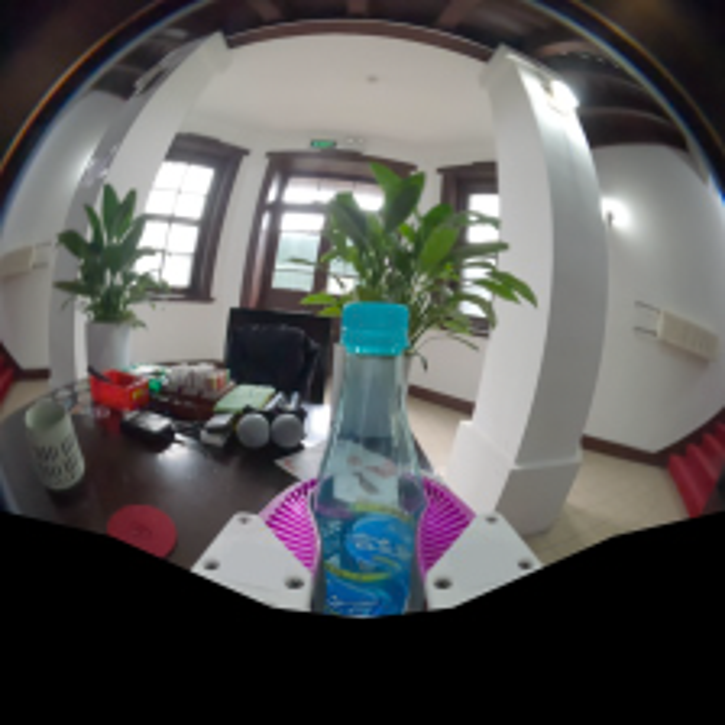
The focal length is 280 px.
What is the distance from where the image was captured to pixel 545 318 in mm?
878

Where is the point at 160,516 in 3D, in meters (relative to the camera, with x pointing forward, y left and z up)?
(0.203, 0.218, -0.166)

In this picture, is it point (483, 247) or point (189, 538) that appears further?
point (483, 247)

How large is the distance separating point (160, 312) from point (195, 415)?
10.020ft

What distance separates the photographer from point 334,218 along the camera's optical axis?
0.498 metres

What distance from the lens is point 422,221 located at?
50.8 cm

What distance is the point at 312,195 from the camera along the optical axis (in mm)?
3324

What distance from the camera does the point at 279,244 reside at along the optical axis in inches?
136.16

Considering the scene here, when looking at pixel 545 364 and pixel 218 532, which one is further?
pixel 545 364

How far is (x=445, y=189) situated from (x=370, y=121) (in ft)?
4.260

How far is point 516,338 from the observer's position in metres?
1.081

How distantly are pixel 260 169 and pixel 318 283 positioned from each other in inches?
70.72

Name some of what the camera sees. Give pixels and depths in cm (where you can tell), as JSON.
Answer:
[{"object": "white wall", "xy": [632, 267]}, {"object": "clear plastic water bottle", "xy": [367, 454]}, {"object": "white jar", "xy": [53, 441]}, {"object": "dark table", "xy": [147, 487], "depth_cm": 24.0}, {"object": "dark chair", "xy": [273, 344], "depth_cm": 94.3}]

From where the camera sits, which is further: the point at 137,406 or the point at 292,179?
the point at 292,179

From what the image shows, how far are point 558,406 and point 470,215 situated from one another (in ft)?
2.776

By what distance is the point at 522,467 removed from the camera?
3.107 ft

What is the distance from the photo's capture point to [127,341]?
1.767 ft

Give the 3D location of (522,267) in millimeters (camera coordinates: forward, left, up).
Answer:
(1021, -675, 401)
